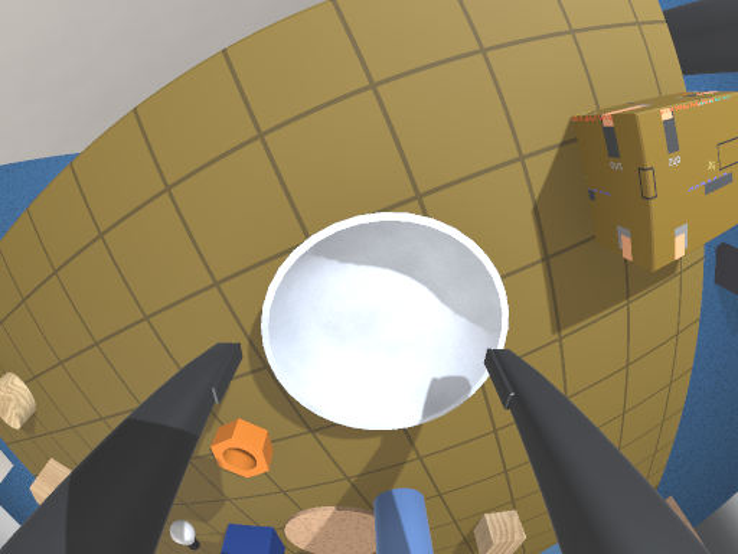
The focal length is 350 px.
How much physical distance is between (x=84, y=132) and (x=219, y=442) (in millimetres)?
601

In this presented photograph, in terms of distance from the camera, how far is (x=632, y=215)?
0.384ft

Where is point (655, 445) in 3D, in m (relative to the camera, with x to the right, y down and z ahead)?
(0.268, 0.157, 0.227)

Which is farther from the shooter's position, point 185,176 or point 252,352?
point 252,352

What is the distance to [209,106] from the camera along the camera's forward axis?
128 millimetres

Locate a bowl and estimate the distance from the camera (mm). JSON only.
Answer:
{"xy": [384, 321], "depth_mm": 162}

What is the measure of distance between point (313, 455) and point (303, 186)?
159 millimetres

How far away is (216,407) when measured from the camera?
0.184 metres

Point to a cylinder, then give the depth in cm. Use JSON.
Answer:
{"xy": [401, 522], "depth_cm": 18.7}

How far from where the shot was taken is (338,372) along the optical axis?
0.543 feet

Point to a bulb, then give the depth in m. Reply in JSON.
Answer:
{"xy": [183, 534], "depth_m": 0.218}

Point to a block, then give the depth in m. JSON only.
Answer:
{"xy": [499, 533], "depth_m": 0.217}

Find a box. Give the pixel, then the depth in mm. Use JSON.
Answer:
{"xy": [662, 173], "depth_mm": 98}

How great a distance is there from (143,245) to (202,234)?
0.035m

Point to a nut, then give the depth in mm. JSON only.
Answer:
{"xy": [247, 440], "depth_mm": 175}

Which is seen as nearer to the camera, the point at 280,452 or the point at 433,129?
the point at 433,129

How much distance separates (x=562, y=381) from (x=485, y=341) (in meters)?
0.083

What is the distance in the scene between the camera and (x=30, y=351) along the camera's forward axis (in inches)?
6.70

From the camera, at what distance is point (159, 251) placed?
5.91 inches

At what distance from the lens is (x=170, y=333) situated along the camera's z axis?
6.54 inches

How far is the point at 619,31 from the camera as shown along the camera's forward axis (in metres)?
0.116

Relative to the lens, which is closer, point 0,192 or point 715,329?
point 0,192

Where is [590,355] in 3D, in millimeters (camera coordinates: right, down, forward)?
(133, 47, 181)
